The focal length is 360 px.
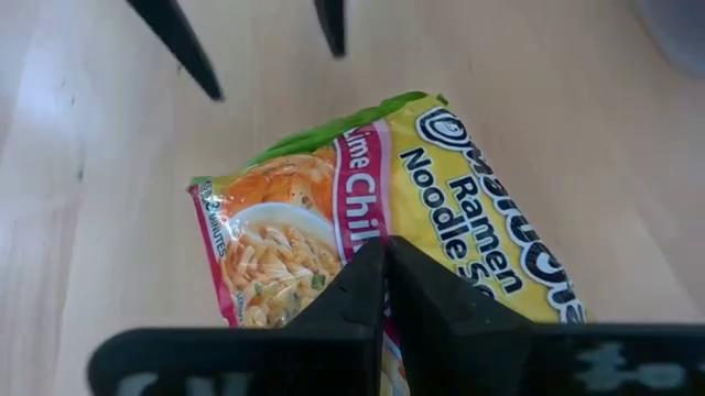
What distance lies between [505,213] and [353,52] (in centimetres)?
11.9

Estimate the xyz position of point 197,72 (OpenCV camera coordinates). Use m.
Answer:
(-0.058, -0.047, 0.133)

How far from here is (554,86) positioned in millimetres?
159

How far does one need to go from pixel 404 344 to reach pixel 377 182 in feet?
0.15

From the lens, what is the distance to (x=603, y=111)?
0.496ft

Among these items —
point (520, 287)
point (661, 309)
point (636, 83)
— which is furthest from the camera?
point (636, 83)

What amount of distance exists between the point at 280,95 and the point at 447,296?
0.14m

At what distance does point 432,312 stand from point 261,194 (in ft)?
0.22

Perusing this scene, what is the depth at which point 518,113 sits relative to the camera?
0.510 feet

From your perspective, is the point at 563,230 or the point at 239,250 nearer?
the point at 239,250

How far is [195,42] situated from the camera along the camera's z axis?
0.13 metres

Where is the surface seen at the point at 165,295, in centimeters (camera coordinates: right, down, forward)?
(-7.5, 3.9, 14.2)

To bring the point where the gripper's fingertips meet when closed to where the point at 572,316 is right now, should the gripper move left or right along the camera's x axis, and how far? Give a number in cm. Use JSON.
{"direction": "right", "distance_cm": 4.7}

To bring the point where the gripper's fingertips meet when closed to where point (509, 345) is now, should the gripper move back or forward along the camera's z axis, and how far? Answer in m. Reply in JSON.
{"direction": "back", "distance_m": 0.067}

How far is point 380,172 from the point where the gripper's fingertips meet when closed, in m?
0.03

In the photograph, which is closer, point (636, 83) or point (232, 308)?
point (232, 308)

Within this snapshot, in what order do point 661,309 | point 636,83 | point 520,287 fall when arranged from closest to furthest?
1. point 520,287
2. point 661,309
3. point 636,83

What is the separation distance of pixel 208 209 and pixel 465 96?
0.392 feet

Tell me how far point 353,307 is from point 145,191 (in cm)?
13.9

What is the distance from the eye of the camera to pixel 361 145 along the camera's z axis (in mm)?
116

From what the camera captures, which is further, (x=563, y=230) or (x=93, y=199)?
(x=93, y=199)

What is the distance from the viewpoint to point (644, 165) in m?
0.14

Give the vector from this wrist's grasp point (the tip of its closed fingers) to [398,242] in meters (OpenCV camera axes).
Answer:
(0.002, -0.006, -0.010)

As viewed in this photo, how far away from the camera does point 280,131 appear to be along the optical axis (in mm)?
167

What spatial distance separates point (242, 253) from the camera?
10.8cm

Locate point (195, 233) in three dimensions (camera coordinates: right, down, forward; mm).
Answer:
(-67, 15, 151)

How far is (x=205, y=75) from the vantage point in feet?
0.44
